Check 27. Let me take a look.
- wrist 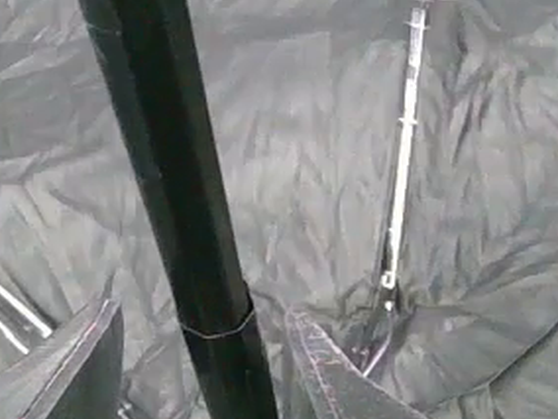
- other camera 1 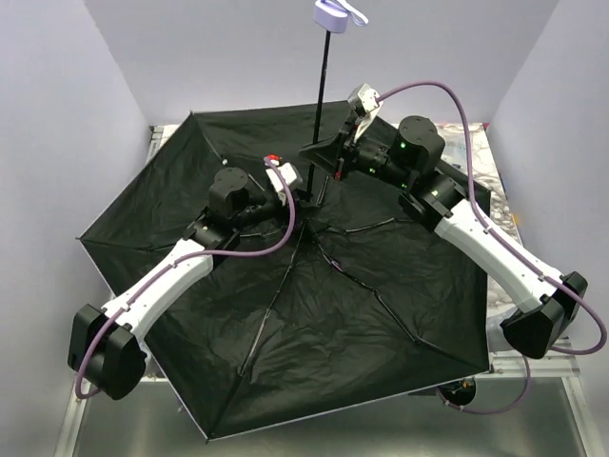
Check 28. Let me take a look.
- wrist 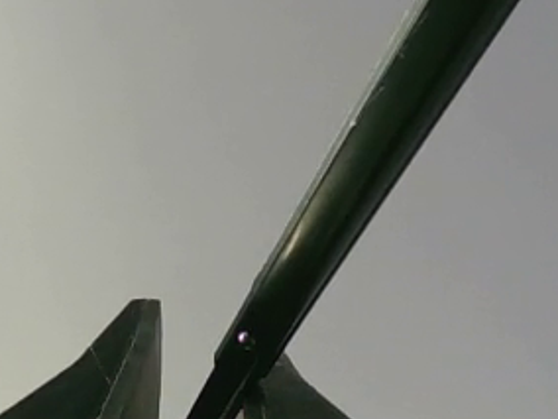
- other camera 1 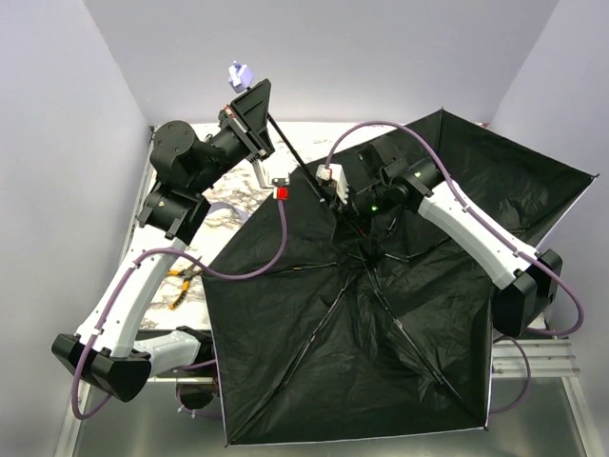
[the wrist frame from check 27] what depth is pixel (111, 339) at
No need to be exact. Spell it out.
five inches

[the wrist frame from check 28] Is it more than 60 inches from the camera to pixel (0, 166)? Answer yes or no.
no

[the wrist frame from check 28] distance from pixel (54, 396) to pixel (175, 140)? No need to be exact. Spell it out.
eighteen inches

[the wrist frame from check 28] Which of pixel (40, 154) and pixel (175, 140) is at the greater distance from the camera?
pixel (40, 154)

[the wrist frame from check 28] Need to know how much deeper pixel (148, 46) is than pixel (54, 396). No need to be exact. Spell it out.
eighteen inches

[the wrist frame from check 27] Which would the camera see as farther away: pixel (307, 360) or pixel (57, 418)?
pixel (307, 360)

